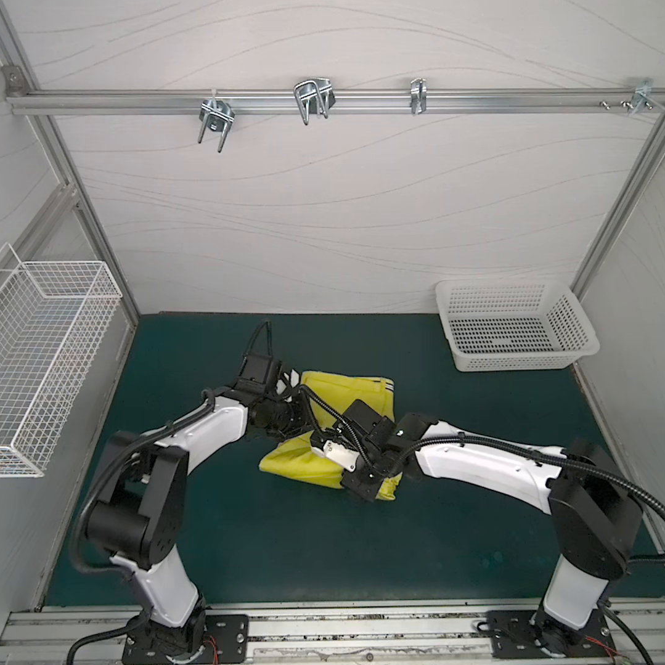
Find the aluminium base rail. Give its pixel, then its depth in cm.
(283, 635), 76.5 cm
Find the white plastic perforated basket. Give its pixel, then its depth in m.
(529, 324), 1.220 m
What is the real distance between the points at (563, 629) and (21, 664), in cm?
85.1
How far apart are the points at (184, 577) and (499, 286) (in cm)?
99.1
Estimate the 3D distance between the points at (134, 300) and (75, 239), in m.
0.243
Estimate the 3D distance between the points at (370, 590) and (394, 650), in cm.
9.8
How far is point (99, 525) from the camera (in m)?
0.489
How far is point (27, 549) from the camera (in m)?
0.817
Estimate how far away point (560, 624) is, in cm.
64.2
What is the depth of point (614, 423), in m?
1.071
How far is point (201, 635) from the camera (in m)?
0.688
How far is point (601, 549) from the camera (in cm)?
45.7
